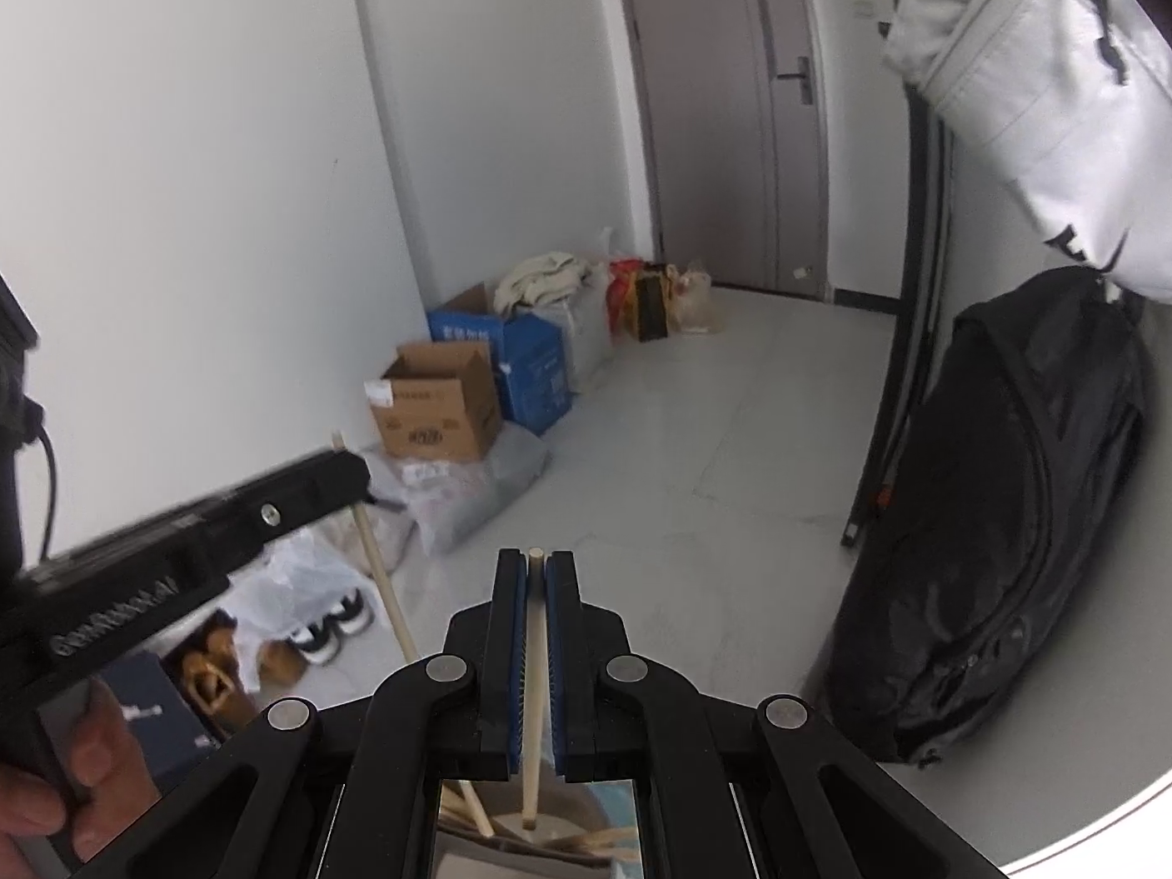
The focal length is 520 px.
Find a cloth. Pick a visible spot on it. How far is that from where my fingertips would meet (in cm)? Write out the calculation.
Where the fingertips would meet: pixel (541, 573), depth ≈ 12.9 cm
Cloth: pixel (543, 280), depth ≈ 134.9 cm
Ahead = object depth − fingertip depth = 134.9 − 12.9 = 122.0 cm
Right of the fingertips ≈ 1.7 cm
Down from the fingertips ≈ -44.6 cm
Straight-line distance = √(ahead² + right² + down²) = √(122.0² + 1.7² + (-44.6)²) = 129.9 cm
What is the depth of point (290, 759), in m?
0.055
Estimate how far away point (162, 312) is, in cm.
75.9
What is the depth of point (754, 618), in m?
0.851
